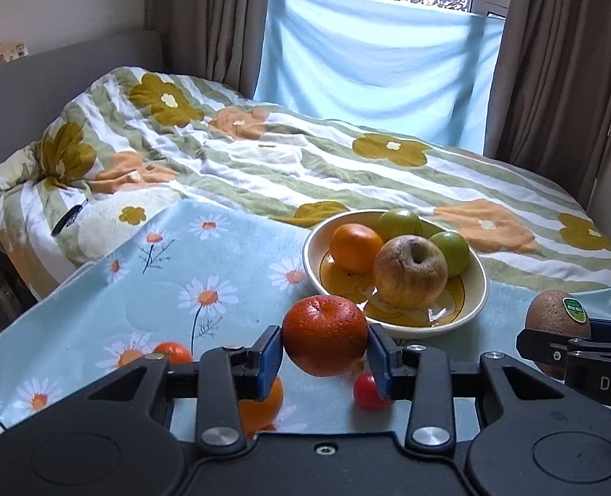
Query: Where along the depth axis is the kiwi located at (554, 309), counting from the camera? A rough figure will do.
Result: 18 centimetres.
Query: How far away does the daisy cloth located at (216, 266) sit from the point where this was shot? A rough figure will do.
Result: Its depth is about 39 centimetres.
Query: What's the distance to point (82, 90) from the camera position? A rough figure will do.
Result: It's roughly 111 centimetres from the lens.
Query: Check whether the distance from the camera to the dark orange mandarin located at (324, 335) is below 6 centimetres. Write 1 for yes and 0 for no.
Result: 0
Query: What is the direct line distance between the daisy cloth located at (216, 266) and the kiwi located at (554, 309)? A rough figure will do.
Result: Estimated: 33 centimetres.
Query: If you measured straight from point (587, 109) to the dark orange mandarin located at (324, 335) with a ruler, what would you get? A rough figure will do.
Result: Somewhere around 158 centimetres.
